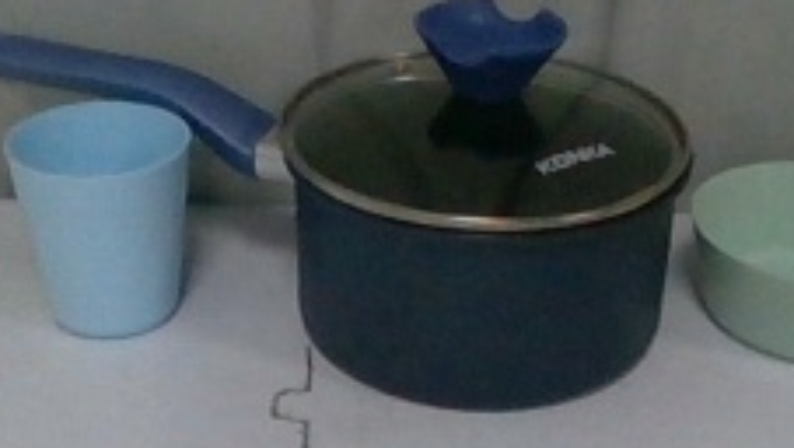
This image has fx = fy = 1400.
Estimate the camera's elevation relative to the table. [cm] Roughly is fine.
33cm
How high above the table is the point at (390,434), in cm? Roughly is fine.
0cm
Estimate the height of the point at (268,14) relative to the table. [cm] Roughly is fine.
11cm
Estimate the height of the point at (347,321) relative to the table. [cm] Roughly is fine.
3cm
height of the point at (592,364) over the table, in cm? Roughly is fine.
2cm
